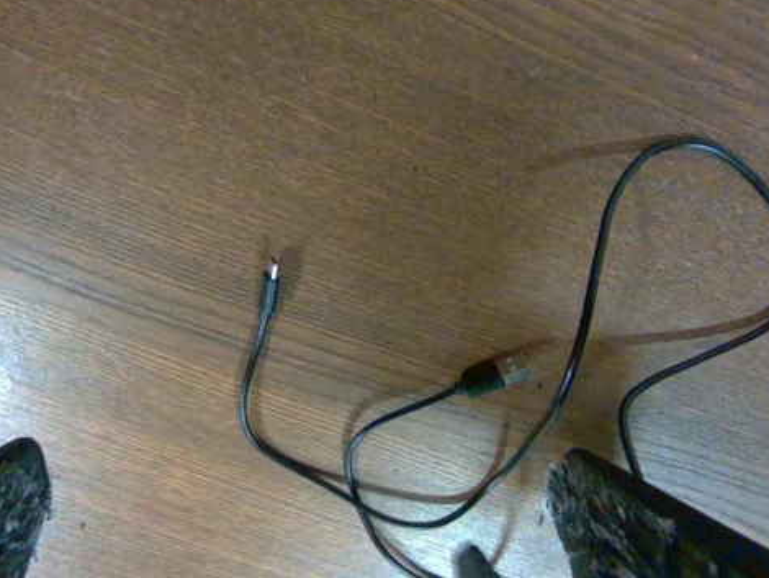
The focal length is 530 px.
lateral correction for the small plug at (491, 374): right
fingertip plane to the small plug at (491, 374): 13.0 centimetres
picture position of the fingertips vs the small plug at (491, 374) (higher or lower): lower
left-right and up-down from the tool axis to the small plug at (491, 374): right by 8.3 centimetres / down by 7.2 centimetres
